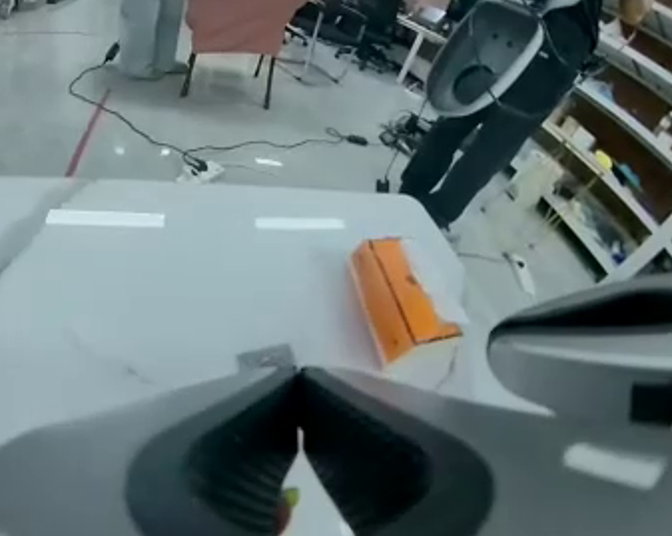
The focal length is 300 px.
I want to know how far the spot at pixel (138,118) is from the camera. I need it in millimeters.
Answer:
1078 millimeters.
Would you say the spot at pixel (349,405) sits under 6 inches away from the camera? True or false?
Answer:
True.
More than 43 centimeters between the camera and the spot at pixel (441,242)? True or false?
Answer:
True.
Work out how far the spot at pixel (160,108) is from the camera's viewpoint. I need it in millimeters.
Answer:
1180 millimeters.
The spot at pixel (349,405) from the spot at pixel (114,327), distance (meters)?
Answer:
0.28 meters.
